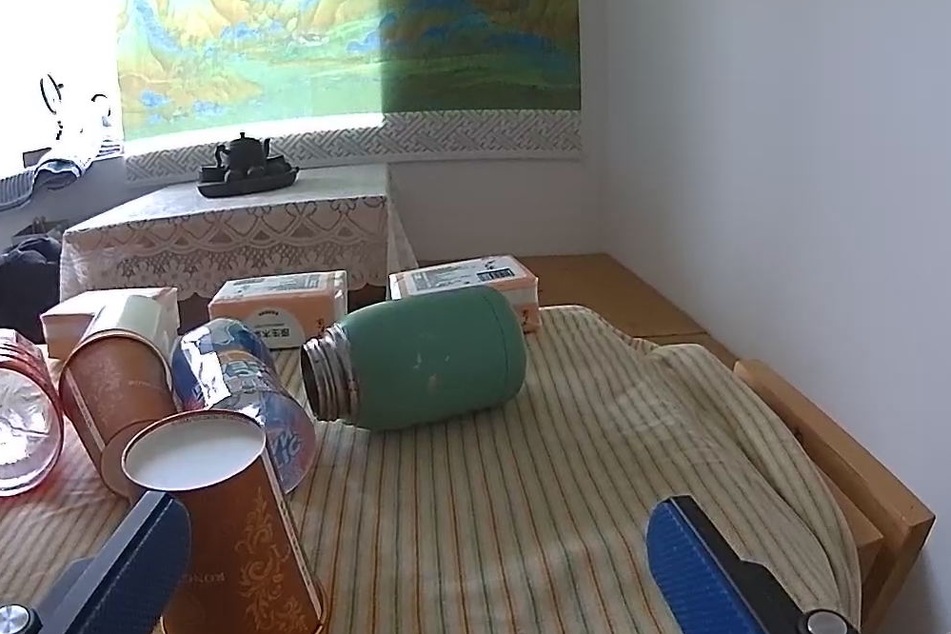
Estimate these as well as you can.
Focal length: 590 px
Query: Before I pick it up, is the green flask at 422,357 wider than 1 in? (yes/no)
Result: Yes
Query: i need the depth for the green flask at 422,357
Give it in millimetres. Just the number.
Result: 320
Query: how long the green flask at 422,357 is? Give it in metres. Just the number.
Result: 0.129
